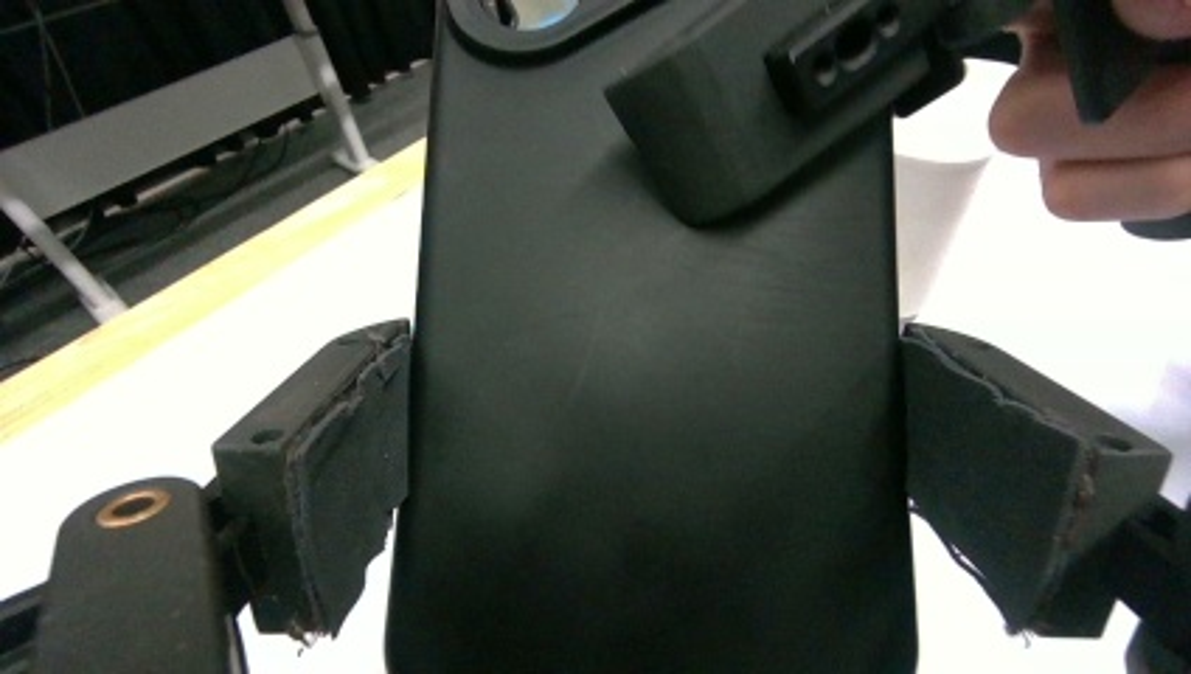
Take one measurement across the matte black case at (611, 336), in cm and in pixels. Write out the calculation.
Real size ≈ 6.5 cm
Endpoints: (417, 336), (894, 336)
Size in pixels = 894 - 417 = 477 px
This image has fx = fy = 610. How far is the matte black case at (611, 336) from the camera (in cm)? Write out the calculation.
Depth = focal length * real size / size in pixels = 610 * 6.5 / 477 = 8.3 cm
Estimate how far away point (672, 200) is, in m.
0.082
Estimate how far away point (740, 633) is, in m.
0.081
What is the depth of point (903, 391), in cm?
8.2
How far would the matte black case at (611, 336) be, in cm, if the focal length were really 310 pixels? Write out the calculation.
Depth = focal length * real size / size in pixels = 310 * 6.5 / 477 = 4.2 cm
